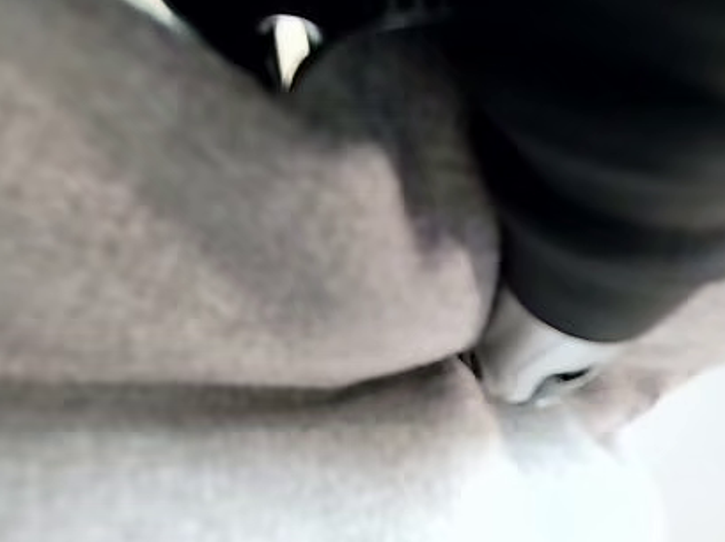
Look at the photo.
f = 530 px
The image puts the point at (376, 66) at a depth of sixty-seven millimetres.
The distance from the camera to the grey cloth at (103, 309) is sixty-six millimetres.
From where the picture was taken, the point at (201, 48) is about sixty-five millimetres away.
